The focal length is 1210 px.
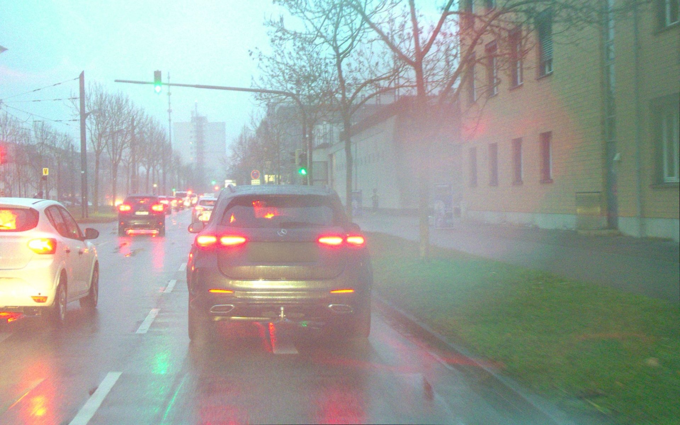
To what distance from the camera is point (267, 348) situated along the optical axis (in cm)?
1128

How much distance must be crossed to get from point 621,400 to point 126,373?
4.66 meters

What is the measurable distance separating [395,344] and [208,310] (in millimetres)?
1781

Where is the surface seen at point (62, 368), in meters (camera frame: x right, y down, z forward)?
(-2.92, 1.69, 12.84)

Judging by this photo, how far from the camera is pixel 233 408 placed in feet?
36.6

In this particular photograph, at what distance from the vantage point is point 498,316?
13588 millimetres

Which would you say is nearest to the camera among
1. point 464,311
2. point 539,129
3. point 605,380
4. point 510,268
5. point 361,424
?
point 605,380

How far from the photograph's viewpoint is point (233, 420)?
1122 cm

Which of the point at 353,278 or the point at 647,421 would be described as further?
the point at 353,278

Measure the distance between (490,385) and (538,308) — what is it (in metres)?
4.98

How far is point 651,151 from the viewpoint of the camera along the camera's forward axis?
96.7ft

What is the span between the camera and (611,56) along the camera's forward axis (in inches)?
1271

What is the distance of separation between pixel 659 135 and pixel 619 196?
3879 mm

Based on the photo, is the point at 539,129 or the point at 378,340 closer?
the point at 378,340

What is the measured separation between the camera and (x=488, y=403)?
910cm

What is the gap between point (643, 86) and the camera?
1170 inches

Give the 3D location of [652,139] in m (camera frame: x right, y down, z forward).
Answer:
(7.50, -1.64, 28.97)

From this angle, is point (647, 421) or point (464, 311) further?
point (464, 311)

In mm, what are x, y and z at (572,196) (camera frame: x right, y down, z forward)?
(7038, -347, 36318)

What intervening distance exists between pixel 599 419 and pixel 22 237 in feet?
24.1

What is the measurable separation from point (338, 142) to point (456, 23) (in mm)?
11118

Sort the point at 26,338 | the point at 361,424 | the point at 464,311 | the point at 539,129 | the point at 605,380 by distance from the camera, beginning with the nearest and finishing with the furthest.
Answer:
the point at 605,380 → the point at 361,424 → the point at 26,338 → the point at 464,311 → the point at 539,129

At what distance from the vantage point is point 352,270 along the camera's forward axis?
11.4 metres
